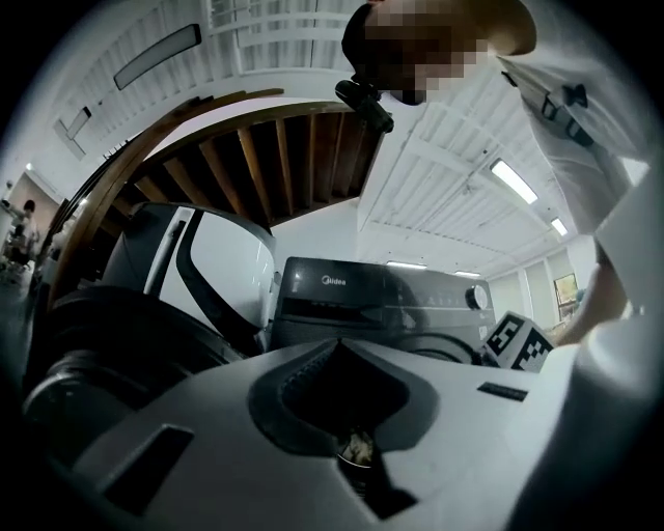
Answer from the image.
Q: From this vantage point, how far off is the spot at pixel x=450, y=233?
1. 12.901m 2. 1.257m 3. 5.937m 4. 2.732m
A: 4.
Q: State how much farther from the camera the spot at pixel x=227, y=218 is than the spot at pixel x=282, y=337.
1. 0.443m 2. 0.968m 3. 0.202m 4. 0.093m
A: 3.
Q: What is the true 3D distance from the spot at pixel x=450, y=233 to the spot at pixel x=227, y=218?
1. 5.026m 2. 3.571m
A: 2.
Q: Calculate the distance from the spot at pixel x=221, y=223 to the spot at pixel x=340, y=127.
1. 0.662m 2. 1.286m
A: 2.
